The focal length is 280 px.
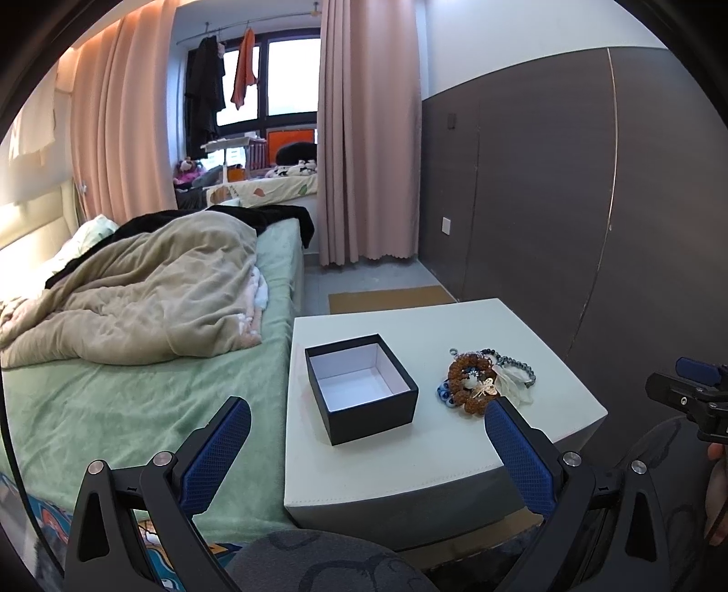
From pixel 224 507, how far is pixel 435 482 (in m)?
0.22

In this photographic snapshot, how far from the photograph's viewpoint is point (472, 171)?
1.15 meters

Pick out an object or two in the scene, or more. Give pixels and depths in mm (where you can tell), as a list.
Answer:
- bed (113, 401)
- beige duvet (136, 292): 516 mm

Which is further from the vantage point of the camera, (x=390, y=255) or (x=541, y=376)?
(x=390, y=255)

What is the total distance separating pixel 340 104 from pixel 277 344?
1548 millimetres

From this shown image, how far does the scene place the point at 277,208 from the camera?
134.5 cm

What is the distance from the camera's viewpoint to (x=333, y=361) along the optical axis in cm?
38.0

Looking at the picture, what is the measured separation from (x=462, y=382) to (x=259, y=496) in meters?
0.29

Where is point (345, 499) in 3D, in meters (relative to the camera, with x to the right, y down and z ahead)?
(-0.021, 0.181, 0.235)

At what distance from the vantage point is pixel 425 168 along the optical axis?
65.83 inches

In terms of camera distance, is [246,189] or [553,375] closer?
[553,375]

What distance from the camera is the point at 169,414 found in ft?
1.01

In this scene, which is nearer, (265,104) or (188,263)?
(188,263)

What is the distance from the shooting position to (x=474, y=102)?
0.96m

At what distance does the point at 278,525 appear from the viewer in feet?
0.70

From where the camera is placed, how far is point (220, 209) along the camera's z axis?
117.1 cm

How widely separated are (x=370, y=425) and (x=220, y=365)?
272 mm

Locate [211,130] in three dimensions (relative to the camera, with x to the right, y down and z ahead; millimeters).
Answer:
(-1219, -1468, 1592)
